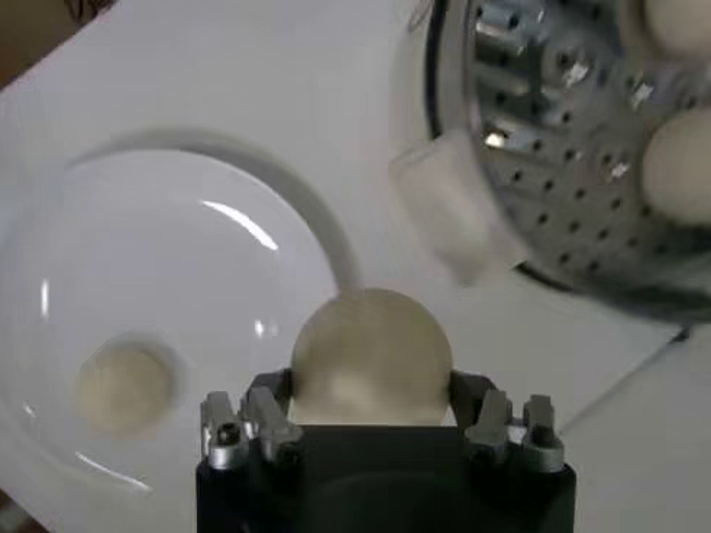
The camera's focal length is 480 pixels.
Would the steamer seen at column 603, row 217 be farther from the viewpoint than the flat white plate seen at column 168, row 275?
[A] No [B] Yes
[A]
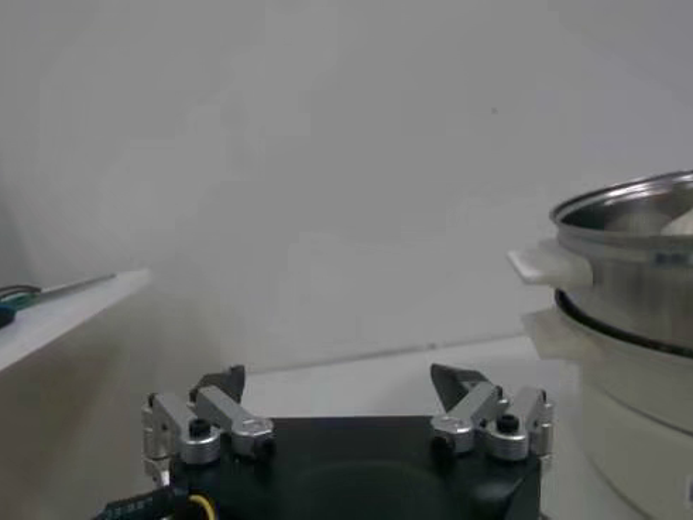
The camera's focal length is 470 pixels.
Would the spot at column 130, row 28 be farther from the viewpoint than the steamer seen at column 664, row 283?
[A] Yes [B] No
[A]
